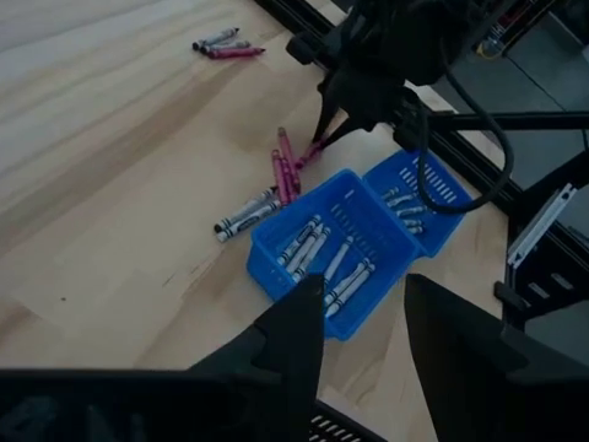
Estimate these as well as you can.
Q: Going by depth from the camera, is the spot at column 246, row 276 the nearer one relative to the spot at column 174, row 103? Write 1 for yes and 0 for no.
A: 1
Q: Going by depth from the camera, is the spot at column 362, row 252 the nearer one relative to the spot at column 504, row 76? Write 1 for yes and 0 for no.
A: 1
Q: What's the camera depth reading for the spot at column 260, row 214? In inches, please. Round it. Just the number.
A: 16
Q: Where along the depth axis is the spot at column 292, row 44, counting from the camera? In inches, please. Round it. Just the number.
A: 17
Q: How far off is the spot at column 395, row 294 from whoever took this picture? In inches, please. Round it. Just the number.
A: 17
